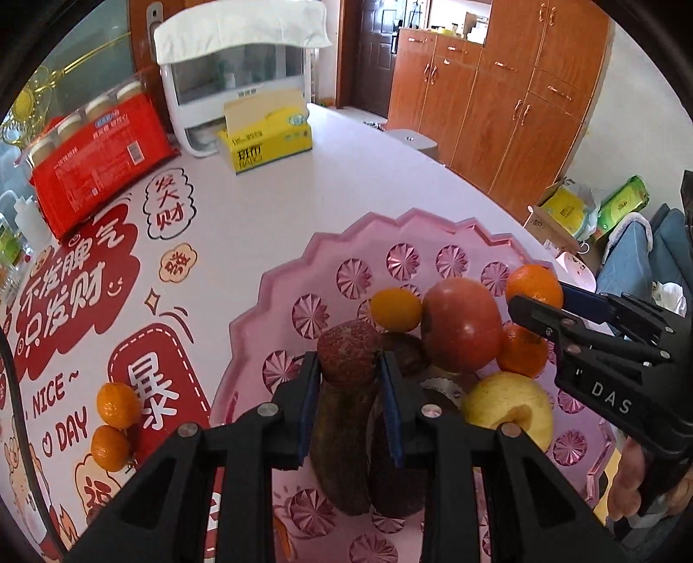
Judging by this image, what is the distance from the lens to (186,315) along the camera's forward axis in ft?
0.706

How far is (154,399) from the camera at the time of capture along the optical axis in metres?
0.168

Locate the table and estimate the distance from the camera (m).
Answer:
(346, 182), 0.339 m

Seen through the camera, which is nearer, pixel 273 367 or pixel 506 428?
pixel 506 428

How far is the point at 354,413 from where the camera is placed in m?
0.131

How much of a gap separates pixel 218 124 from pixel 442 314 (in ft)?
1.455

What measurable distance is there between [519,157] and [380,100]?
1815 mm

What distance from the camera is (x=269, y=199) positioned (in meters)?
0.312

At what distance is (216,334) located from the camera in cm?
20.7

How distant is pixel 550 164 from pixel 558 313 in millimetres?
1548

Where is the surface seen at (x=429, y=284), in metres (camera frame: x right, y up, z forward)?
(0.068, 0.008, 0.209)

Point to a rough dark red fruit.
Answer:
(346, 351)

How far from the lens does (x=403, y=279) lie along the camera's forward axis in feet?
0.675

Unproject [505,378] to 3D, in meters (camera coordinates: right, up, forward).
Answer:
(0.099, -0.052, 0.137)

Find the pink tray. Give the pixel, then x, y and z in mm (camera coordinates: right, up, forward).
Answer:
(277, 277), at (-41, 10, 158)

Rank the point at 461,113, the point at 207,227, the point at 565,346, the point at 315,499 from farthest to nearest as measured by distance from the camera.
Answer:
the point at 461,113 → the point at 207,227 → the point at 315,499 → the point at 565,346

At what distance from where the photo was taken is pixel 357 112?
8.213ft

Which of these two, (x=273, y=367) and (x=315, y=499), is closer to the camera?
(x=315, y=499)

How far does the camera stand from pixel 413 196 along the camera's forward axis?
329mm

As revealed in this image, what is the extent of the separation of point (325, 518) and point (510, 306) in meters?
0.164
